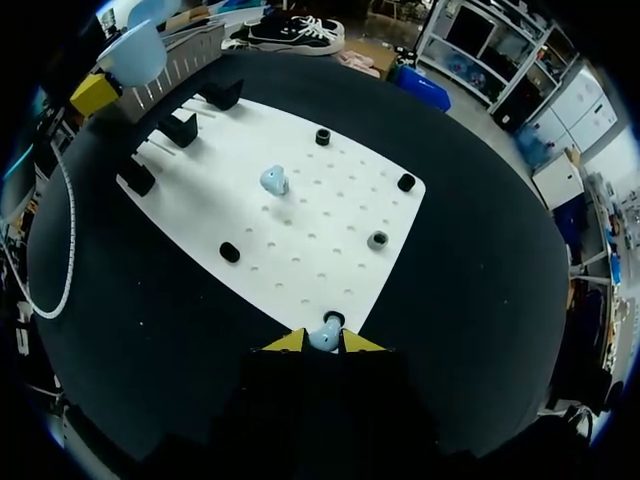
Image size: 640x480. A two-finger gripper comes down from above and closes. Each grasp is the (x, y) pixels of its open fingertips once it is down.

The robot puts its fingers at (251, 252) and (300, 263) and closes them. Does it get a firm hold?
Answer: No

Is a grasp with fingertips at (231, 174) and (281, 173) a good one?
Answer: No

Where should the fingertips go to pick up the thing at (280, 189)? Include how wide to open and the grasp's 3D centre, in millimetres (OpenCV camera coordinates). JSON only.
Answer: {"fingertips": [[251, 194], [300, 196]], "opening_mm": 35, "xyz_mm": [-34, -39, 141]}

